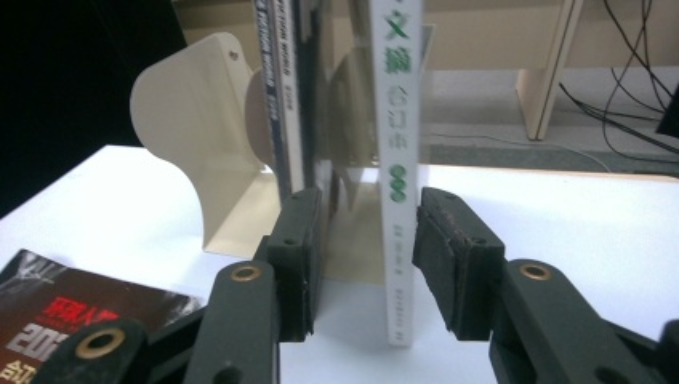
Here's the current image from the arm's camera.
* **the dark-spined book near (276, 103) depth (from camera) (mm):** 161
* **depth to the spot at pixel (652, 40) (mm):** 1189
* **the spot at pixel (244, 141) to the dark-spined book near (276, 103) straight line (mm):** 269
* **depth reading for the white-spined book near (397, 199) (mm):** 163
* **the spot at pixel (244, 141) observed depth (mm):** 415
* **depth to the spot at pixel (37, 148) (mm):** 1194
